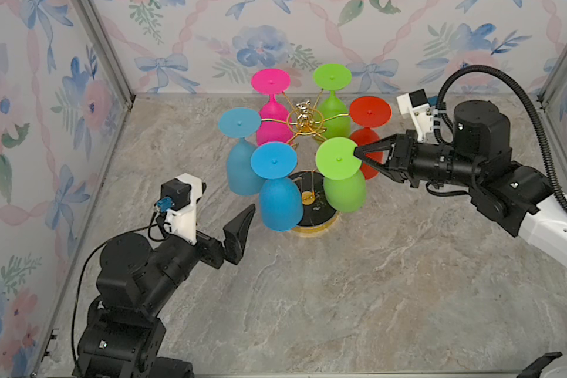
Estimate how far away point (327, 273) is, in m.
0.916
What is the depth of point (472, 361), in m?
0.809
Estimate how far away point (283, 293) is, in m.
0.889
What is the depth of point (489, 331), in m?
0.845
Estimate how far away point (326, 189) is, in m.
0.804
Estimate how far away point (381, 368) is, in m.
0.803
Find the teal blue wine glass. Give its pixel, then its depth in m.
(240, 123), 0.772 m
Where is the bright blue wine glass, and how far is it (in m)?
(281, 199), 0.774 m
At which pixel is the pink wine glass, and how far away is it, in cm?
(275, 124), 77.6 cm
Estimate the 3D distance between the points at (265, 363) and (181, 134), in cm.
60.7
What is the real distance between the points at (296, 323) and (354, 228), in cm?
24.0
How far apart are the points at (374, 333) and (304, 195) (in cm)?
32.6
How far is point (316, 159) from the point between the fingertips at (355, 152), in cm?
6.4
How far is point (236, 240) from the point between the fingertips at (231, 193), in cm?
10.1
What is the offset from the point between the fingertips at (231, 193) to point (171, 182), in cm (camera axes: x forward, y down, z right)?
-11.8, -2.9, -5.6
